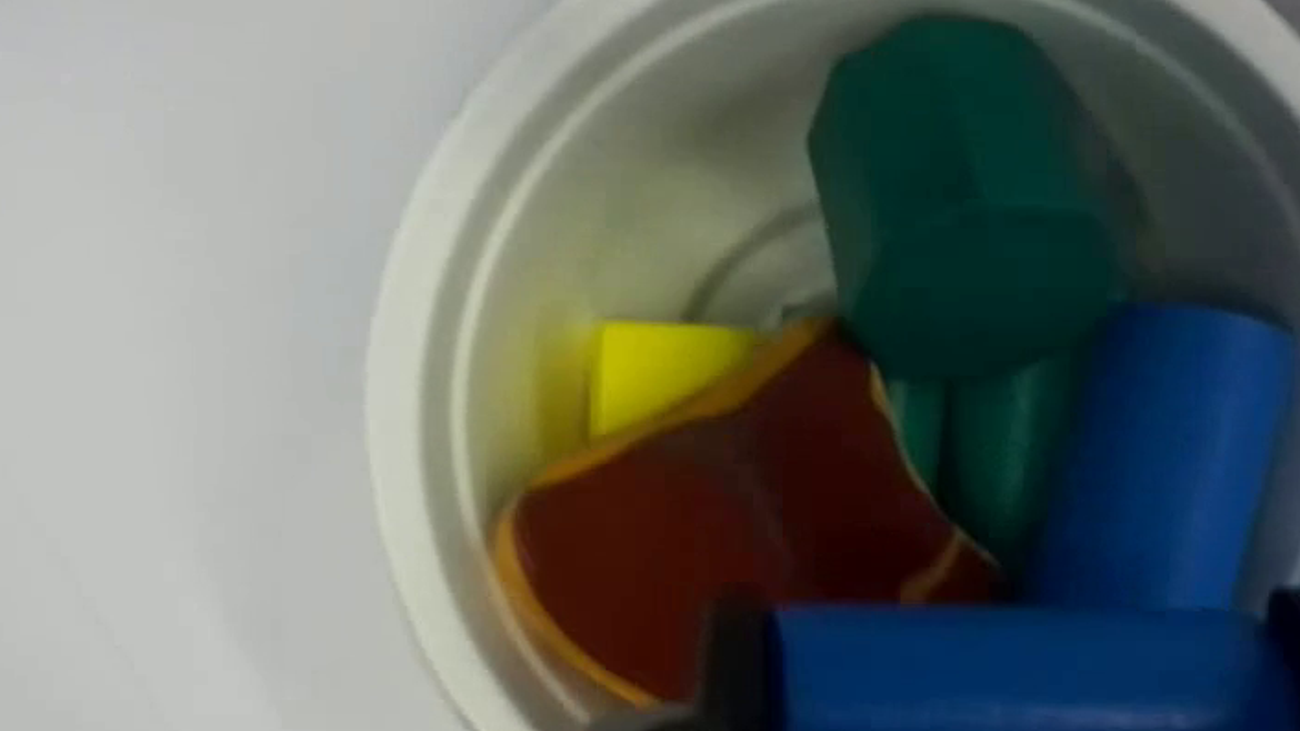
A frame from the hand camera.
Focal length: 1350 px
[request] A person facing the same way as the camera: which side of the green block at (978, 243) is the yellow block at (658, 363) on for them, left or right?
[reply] left
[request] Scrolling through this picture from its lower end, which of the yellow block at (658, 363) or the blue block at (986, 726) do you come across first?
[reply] the blue block
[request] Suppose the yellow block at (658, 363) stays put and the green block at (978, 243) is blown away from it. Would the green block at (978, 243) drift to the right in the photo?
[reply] yes
